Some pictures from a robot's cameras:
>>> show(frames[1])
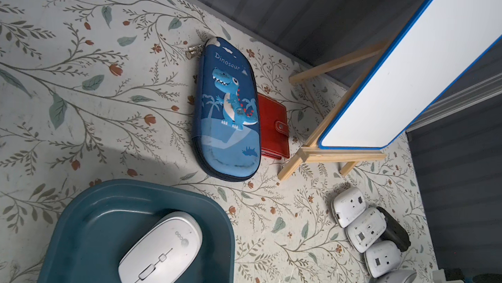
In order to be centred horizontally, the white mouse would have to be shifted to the right.
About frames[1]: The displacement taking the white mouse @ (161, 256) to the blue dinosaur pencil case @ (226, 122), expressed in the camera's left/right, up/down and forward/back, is 61 mm to the right, 152 mm up and 93 mm forward.
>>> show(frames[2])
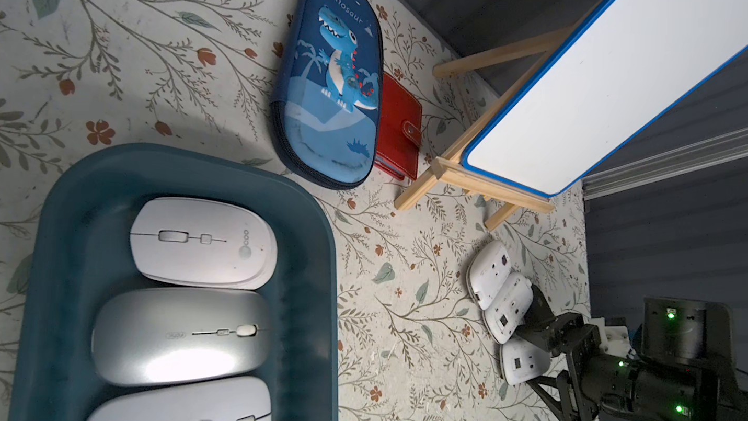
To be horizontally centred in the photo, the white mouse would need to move right.
